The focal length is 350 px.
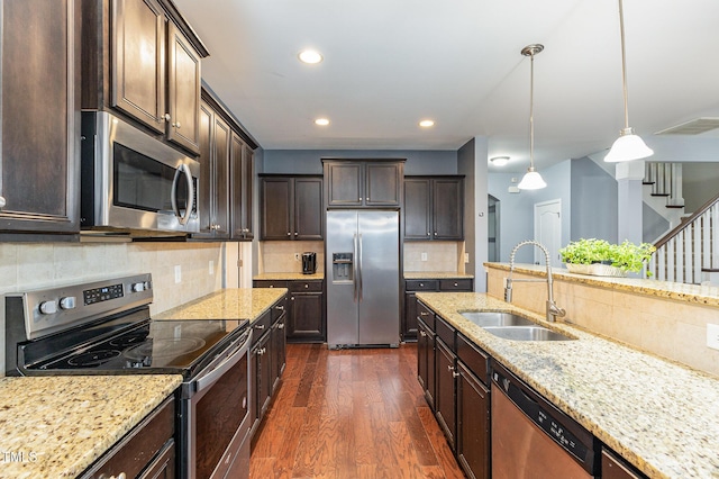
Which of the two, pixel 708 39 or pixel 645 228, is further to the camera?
pixel 645 228

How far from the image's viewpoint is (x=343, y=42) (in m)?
2.30

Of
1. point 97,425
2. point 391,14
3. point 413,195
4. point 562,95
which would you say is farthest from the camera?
point 413,195

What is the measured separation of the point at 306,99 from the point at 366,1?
1441mm

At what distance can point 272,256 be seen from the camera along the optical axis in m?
4.98

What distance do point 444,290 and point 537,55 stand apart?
2.79 metres

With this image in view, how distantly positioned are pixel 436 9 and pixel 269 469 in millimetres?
2814

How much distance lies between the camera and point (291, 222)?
15.7 ft

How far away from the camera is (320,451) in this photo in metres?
2.26

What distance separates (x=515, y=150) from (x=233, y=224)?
4.16 meters

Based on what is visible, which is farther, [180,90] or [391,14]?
[391,14]

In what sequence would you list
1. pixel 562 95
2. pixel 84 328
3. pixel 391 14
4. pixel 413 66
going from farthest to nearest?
pixel 562 95 → pixel 413 66 → pixel 391 14 → pixel 84 328

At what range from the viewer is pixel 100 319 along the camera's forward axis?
5.23ft

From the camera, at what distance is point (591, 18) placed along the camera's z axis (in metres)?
2.08

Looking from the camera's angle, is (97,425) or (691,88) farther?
(691,88)

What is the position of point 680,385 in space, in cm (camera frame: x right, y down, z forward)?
(102, 46, 113)

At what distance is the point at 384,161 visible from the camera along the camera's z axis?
4434 mm

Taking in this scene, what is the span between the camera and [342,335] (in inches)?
171

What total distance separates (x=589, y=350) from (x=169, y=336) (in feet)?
6.24

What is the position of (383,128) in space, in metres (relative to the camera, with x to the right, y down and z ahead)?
(0.28, -1.29, 4.10)

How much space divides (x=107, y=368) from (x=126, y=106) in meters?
0.92

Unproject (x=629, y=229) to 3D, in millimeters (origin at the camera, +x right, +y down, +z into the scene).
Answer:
(3706, -131, 4840)

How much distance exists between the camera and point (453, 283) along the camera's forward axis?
14.8ft
